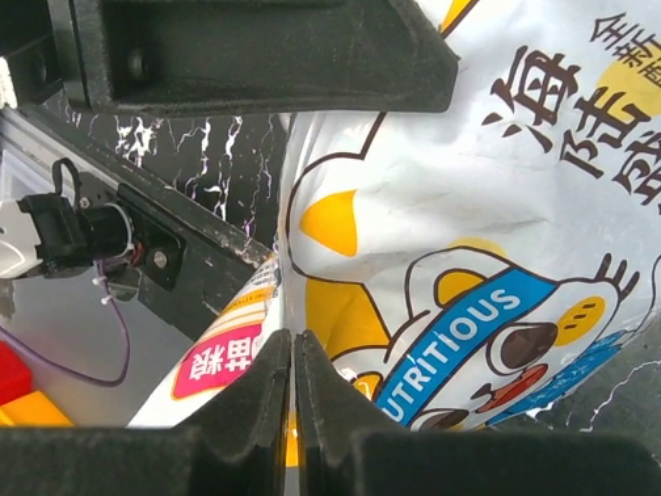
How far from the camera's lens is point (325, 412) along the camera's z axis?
85 millimetres

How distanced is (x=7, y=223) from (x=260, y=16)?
18.06 inches

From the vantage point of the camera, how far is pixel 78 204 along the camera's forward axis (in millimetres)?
620

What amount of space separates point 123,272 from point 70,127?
0.654 feet

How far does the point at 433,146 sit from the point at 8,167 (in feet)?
2.615

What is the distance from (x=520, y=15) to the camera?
0.123 metres

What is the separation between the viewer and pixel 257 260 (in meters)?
0.514

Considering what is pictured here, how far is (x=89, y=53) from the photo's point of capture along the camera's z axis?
0.095 m

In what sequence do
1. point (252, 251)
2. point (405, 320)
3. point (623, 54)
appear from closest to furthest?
1. point (623, 54)
2. point (405, 320)
3. point (252, 251)

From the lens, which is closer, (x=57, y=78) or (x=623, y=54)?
(x=57, y=78)

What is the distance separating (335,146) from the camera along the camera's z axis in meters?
0.138

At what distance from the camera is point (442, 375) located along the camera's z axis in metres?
0.187

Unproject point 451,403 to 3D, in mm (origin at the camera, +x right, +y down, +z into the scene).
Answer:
(45, 58, 193)

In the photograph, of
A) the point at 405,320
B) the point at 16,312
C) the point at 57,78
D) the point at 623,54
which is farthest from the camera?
the point at 16,312

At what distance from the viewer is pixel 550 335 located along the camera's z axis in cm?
18.2

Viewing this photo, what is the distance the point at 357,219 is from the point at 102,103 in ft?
0.243

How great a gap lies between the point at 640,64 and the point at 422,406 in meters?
0.126

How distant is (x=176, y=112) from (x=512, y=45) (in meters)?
0.080

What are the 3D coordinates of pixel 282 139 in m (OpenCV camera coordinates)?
(-0.044, -0.098, 0.473)

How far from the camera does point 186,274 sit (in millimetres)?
575

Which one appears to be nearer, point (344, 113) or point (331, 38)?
point (331, 38)

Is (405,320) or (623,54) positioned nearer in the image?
(623,54)

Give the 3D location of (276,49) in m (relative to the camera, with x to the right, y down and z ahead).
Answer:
(-0.012, -0.042, 0.111)
